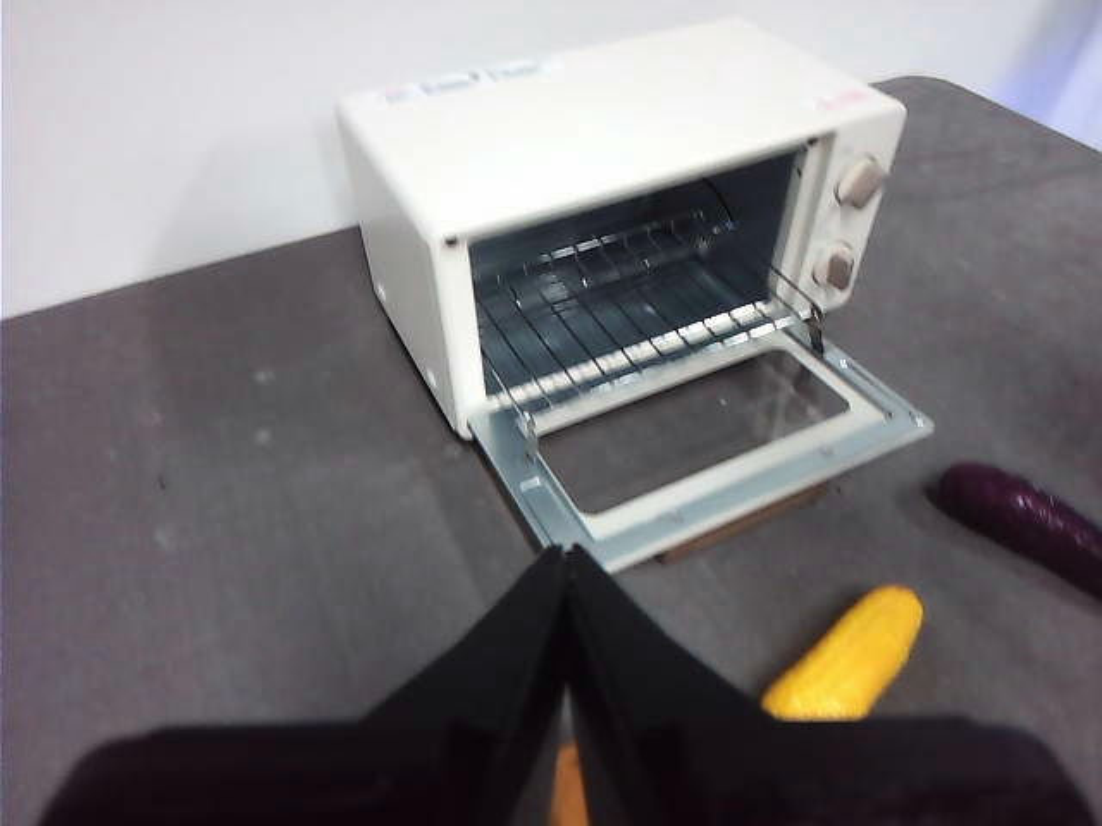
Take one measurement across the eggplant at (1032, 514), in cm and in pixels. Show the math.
Real size ≈ 4.3 cm
Edges: (1014, 549), (1045, 492)
Apparent size = √((1045 − 1014)² + (549 − 492)²) = 65 px
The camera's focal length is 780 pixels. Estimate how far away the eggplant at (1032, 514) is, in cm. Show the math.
Distance = focal length × real size / apparent size = 780 × 4.3 / 65 = 51.6 cm
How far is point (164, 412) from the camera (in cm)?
63.8
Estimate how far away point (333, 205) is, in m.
0.824
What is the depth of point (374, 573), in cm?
52.6
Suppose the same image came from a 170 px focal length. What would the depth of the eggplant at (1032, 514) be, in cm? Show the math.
Distance = focal length × real size / apparent size = 170 × 4.3 / 65 = 11.2 cm
